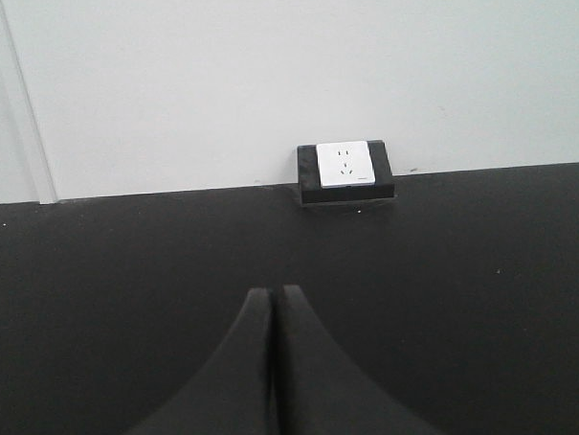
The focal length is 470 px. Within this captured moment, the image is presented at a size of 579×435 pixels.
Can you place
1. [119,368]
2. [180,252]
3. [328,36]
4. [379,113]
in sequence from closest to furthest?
[119,368] < [180,252] < [328,36] < [379,113]

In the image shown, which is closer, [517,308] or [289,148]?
[517,308]

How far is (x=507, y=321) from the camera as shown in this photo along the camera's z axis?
479 millimetres

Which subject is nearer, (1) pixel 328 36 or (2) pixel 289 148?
(1) pixel 328 36

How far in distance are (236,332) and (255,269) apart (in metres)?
0.50

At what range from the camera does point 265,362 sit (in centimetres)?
8.4

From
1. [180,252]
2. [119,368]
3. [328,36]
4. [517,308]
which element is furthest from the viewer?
[328,36]

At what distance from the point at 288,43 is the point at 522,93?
15.52 inches

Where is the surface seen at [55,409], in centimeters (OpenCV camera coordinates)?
(-20.2, 16.5, 40.5)

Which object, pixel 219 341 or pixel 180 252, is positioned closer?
pixel 219 341

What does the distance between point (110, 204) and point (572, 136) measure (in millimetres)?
799

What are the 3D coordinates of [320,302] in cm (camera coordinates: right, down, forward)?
(3.3, 9.3, 52.1)

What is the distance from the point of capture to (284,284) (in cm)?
55.6

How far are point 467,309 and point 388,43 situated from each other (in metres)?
0.43

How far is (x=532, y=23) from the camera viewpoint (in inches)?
28.74

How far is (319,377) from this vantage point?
0.251ft

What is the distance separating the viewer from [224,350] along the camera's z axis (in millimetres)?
87

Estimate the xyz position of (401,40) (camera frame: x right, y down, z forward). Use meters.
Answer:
(0.174, -0.275, 0.729)

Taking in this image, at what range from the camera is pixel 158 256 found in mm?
625

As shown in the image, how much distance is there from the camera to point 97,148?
30.56 inches

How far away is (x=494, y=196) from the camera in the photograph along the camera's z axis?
735 millimetres

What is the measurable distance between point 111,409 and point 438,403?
27.4 cm

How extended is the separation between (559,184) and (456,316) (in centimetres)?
40.8
